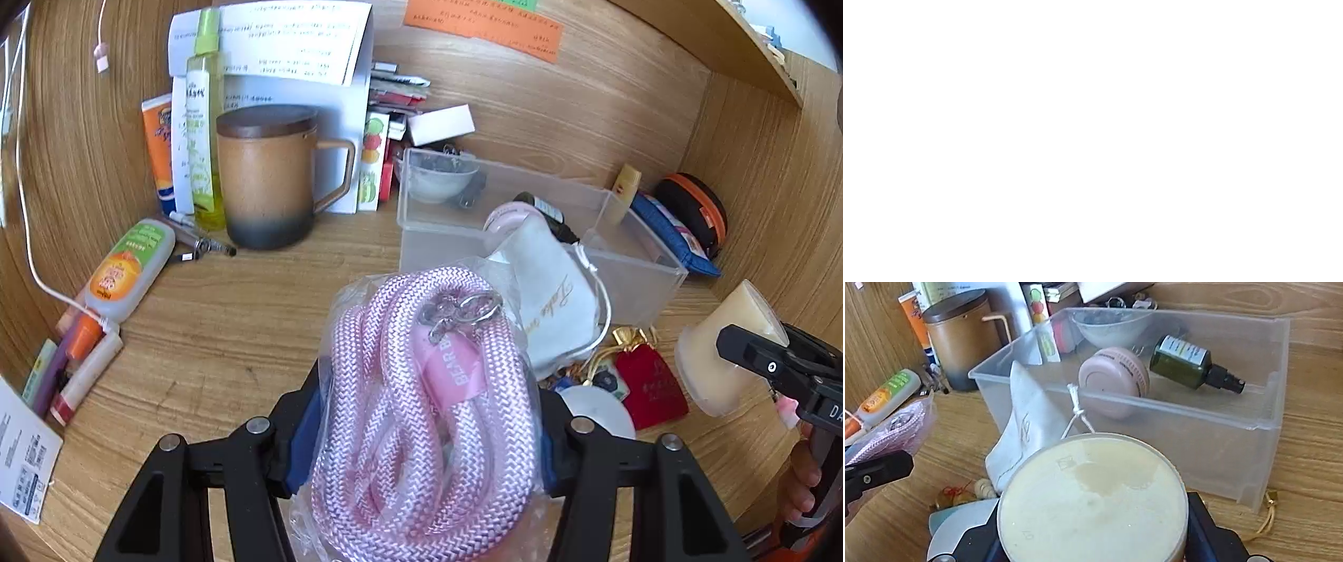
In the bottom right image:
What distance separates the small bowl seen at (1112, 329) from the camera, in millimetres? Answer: Roughly 371 mm from the viewpoint.
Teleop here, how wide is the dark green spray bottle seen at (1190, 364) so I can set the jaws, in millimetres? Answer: Around 40 mm, I'd say.
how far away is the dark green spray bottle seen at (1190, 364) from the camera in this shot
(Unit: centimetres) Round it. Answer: I'd estimate 30 cm.
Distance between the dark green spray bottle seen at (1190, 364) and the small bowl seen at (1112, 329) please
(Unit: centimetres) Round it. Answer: Looks like 11 cm.
